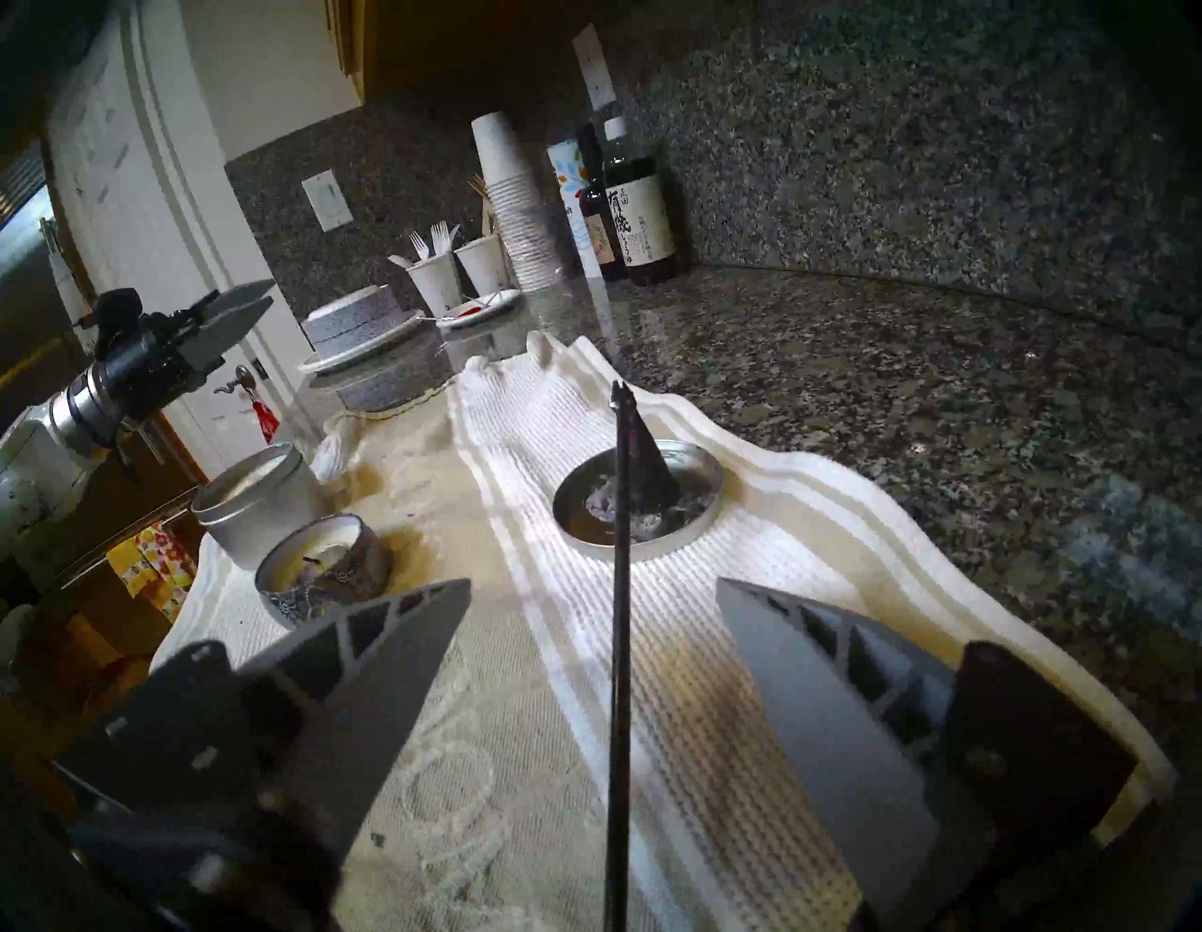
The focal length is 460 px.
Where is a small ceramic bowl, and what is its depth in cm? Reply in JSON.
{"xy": [298, 590], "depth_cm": 18.7}
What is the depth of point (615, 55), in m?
0.53
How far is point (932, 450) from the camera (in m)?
0.20
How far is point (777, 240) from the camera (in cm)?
47.4
